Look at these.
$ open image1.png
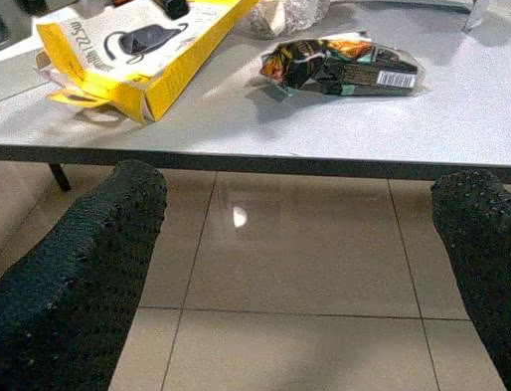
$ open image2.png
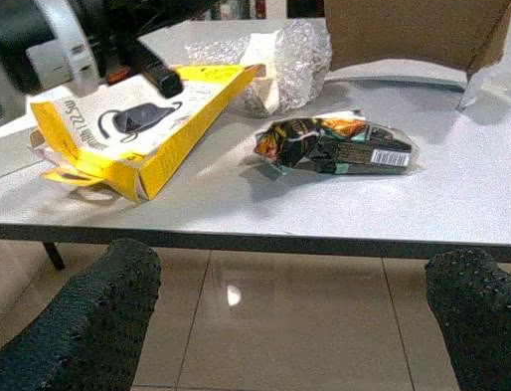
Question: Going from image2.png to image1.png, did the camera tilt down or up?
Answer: down

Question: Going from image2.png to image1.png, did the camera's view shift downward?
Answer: yes

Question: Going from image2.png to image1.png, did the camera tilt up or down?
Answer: down

